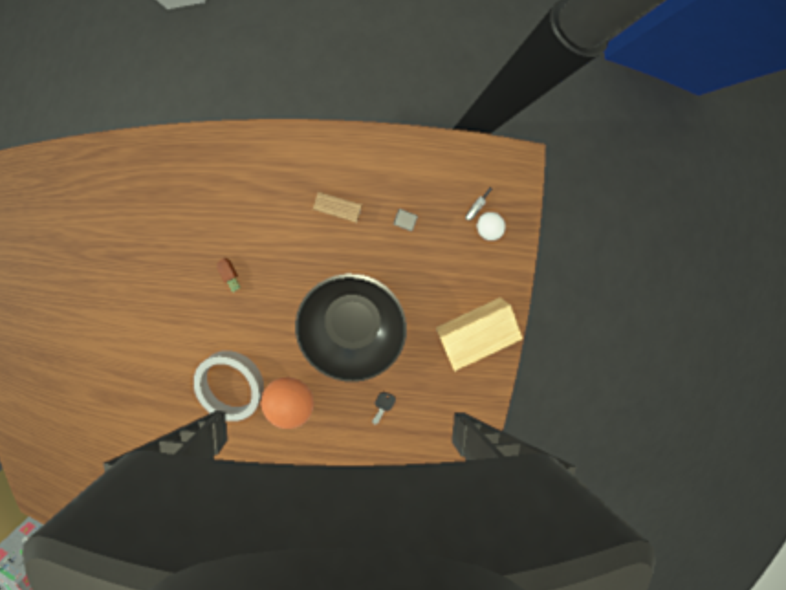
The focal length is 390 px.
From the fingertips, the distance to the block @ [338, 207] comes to 12.8 inches.
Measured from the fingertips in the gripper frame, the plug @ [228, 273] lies 5.5 inches to the left, 2.7 inches up and 12.4 inches forward.
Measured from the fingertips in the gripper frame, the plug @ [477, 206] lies 6.3 inches to the right, 5.9 inches up and 10.9 inches forward.
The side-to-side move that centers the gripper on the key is 2.2 inches to the right.
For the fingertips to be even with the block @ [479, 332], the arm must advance 10.3 inches.
